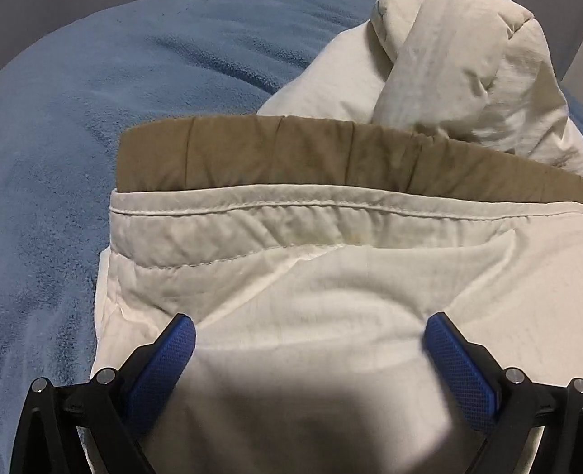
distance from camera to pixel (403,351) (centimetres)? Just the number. 9.7
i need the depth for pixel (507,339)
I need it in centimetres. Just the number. 9.6
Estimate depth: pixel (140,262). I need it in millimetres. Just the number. 98
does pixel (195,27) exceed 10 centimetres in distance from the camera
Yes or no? yes
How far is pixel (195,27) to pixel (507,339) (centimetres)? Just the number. 40.3
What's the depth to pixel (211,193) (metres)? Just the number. 0.094
